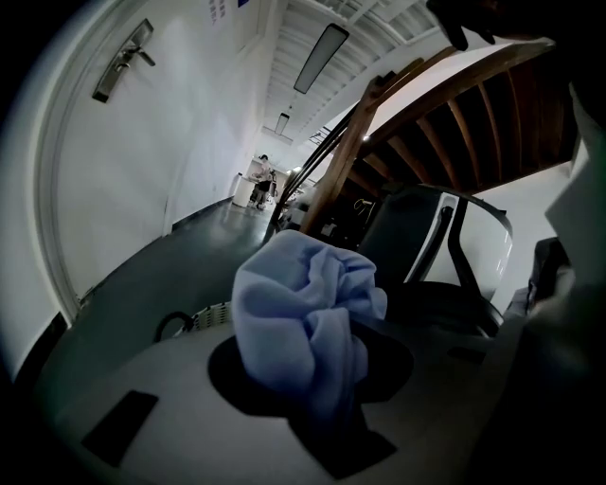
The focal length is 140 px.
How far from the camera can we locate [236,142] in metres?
2.006

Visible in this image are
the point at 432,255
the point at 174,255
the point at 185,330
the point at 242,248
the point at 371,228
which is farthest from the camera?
the point at 242,248

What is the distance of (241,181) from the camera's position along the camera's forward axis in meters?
3.207

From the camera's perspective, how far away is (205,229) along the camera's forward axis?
1.437m

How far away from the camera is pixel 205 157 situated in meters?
1.224

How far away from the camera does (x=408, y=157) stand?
0.997 meters

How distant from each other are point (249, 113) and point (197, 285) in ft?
8.708

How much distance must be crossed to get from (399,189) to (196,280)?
1258 millimetres

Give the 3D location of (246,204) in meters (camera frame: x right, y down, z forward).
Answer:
(-1.490, -0.963, 3.495)

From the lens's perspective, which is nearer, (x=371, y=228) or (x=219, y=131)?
(x=371, y=228)

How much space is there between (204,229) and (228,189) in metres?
2.041

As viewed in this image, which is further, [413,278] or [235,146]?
[235,146]

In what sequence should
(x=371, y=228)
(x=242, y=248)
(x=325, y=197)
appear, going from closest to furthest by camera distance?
(x=371, y=228) → (x=325, y=197) → (x=242, y=248)

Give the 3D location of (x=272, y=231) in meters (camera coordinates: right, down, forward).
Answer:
(-0.569, -0.170, 2.511)

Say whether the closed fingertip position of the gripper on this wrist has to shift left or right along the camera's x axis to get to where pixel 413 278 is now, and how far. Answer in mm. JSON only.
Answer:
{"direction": "right", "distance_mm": 414}

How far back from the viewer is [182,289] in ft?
2.122

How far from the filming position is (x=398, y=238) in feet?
1.828

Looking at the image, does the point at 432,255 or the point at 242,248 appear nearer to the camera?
the point at 432,255

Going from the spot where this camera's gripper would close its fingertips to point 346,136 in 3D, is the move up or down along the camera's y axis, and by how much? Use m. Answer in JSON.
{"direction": "up", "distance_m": 0.998}

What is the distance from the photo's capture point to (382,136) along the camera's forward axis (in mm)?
896

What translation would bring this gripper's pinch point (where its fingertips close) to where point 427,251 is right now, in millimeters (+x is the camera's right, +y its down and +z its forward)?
(464, -14, 334)

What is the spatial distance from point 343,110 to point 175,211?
2657mm

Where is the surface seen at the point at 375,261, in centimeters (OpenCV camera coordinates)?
(33.3, 9.7, 62.0)

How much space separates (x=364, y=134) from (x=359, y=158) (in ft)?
0.790

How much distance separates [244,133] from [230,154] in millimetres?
608

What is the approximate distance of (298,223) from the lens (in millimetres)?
1497

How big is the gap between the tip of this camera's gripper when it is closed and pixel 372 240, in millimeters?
654
